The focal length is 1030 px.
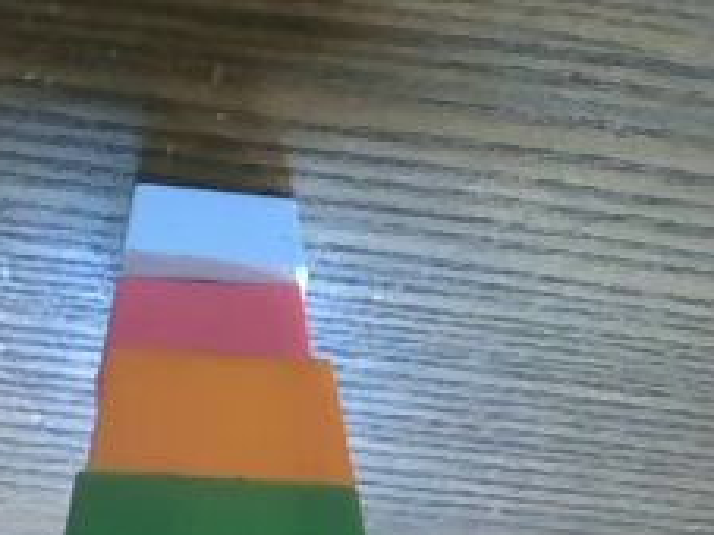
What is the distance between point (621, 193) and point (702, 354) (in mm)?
35

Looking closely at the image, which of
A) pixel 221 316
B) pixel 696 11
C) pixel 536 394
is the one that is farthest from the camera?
pixel 536 394

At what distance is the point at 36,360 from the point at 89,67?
52 millimetres

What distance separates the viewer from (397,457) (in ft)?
0.623

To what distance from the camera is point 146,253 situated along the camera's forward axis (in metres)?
0.140

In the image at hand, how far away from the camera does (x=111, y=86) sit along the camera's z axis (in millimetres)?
156

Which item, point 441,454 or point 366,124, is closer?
point 366,124

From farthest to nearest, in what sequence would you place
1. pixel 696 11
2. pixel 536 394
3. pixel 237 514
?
pixel 536 394
pixel 696 11
pixel 237 514

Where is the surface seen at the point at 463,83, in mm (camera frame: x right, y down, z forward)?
(16, -29, 163)

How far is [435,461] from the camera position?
7.53 inches

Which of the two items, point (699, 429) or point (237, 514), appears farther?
point (699, 429)

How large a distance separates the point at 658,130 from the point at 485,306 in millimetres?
39

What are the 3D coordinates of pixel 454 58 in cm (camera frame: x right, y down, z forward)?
(1.4, -3.2, 16.1)

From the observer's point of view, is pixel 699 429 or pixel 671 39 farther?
pixel 699 429

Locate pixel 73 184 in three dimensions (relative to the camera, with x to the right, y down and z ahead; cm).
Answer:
(-4.6, -1.3, 16.1)

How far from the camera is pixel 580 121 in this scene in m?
0.168

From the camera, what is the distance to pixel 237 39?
0.155 meters

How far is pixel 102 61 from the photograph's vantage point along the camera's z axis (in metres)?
0.154

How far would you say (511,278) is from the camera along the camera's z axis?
0.583 feet

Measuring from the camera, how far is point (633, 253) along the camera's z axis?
0.179m

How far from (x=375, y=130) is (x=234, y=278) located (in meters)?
0.039

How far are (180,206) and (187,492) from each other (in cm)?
7.1
